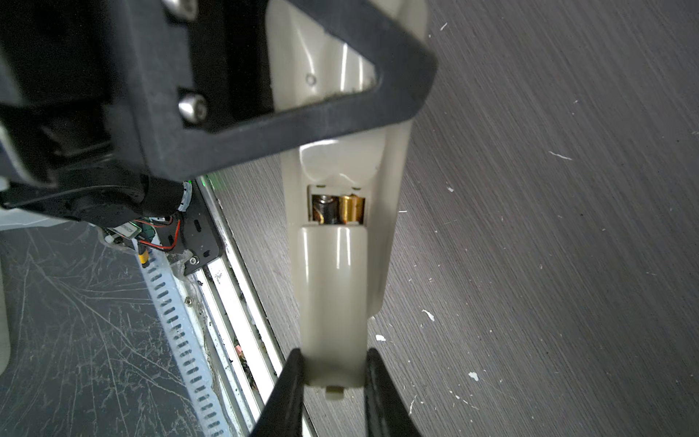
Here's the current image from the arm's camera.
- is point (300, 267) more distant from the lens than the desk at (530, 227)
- no
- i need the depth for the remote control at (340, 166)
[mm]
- around 84 mm
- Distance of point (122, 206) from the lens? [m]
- around 0.216 m
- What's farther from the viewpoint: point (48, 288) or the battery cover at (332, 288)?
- point (48, 288)
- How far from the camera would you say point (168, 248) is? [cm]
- around 29.1 cm
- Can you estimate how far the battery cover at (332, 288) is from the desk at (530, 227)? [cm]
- around 28.1 cm
